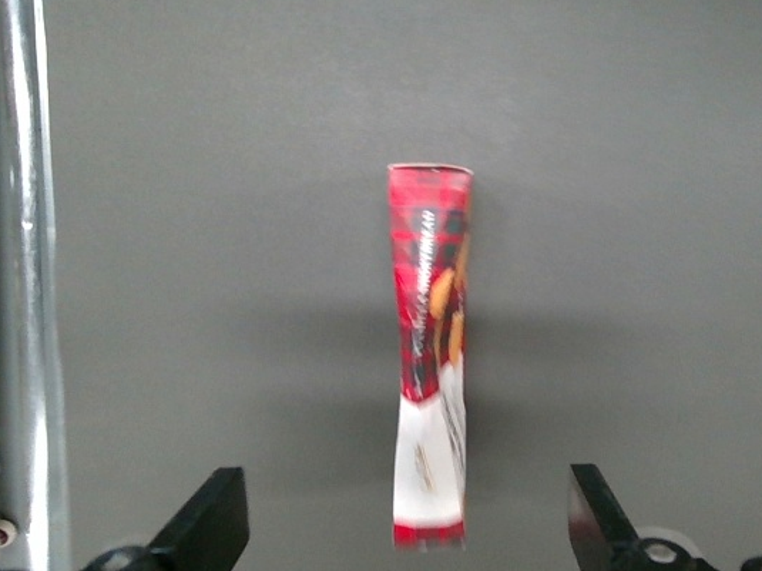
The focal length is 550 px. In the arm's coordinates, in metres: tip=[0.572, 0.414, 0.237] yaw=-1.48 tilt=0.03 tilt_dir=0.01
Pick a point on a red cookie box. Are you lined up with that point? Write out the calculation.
Red cookie box: at (433, 329)
Where the gripper would land: (419, 359)
Offset right in the image ≈ 0.008 m
Offset up in the image ≈ 0.015 m
Image right, in the arm's axes = (cos(yaw), sin(yaw)) = (cos(-1.48), sin(-1.48)) = (0.091, -0.996)
Image up, in the arm's axes = (-sin(yaw), cos(yaw)) = (0.996, 0.091)
Move = offset right × image right + offset up × image up = 0.008 × (0.091, -0.996) + 0.015 × (0.996, 0.091) = (0.016, -0.007) m
Target = tip + move = (0.572, 0.414) + (0.016, -0.007) = (0.588, 0.407) m
Length of the move = √(0.016² + (-0.007)²) = 0.017 m
Lined up (within 0.02 m)? 0.017 < 0.02, so yes
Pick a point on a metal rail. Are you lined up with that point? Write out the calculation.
Metal rail: at (22, 259)
Where the gripper would land: (419, 359)
Offset right in the image ≈ -0.277 m
Offset up in the image ≈ 0.048 m
Image right, in the arm's axes = (cos(yaw), sin(yaw)) = (cos(-1.48), sin(-1.48)) = (0.091, -0.996)
Image up, in the arm's axes = (-sin(yaw), cos(yaw)) = (0.996, 0.091)
Move = offset right × image right + offset up × image up = -0.277 × (0.091, -0.996) + 0.048 × (0.996, 0.091) = (0.023, 0.280) m
Target = tip + move = (0.572, 0.414) + (0.023, 0.280) = (0.595, 0.694) m
Length of the move = √(0.023² + 0.280²) = 0.281 m
Lined up (within 0.02 m)? 0.281 ≥ 0.02, so no
